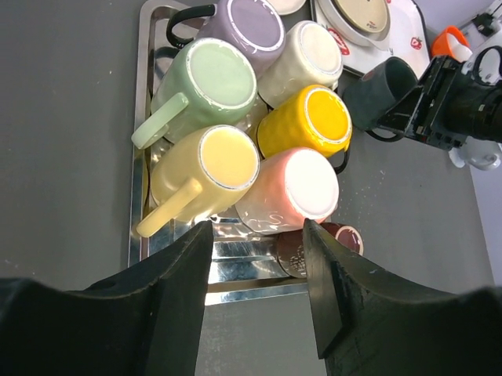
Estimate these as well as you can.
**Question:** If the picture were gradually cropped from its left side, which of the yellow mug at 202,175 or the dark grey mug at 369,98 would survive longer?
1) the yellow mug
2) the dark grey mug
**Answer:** 2

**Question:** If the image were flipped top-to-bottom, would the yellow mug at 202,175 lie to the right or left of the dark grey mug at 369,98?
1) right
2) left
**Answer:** 2

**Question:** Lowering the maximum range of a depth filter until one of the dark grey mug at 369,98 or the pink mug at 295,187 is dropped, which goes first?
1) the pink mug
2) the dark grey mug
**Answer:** 2

